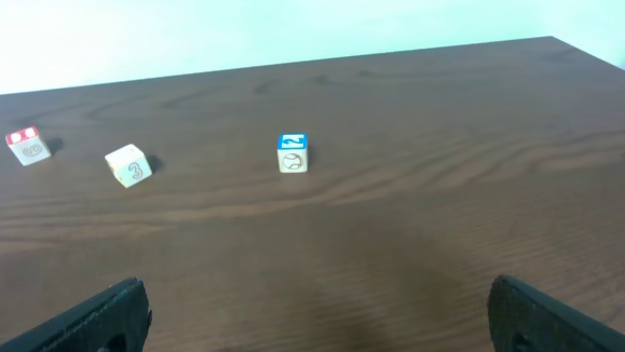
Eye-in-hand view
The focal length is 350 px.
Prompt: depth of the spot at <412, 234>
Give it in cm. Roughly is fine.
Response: Around 30 centimeters.

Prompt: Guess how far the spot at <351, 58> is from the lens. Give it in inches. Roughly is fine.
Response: I'd say 23 inches.

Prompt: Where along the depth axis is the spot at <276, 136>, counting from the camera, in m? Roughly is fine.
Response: About 0.42 meters.

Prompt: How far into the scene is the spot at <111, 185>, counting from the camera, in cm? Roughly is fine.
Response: Estimated at 37 centimeters.

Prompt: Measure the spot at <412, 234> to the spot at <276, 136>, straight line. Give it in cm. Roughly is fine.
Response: About 20 centimeters, straight-line.

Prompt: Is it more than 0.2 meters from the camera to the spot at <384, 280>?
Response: Yes

